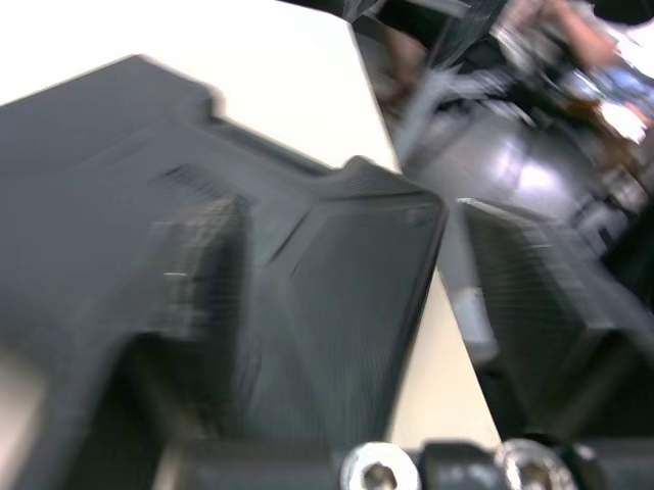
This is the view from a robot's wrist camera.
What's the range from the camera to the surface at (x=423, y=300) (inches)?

About 8.8 inches.

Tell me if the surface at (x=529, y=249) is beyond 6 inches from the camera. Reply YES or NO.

NO.

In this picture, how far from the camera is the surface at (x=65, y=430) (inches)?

About 2.3 inches.

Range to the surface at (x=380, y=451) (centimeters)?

About 6.2 centimeters.

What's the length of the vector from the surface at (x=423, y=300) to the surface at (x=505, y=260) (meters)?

About 0.153 meters.

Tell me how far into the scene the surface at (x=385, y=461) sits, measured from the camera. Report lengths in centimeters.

About 6.0 centimeters.

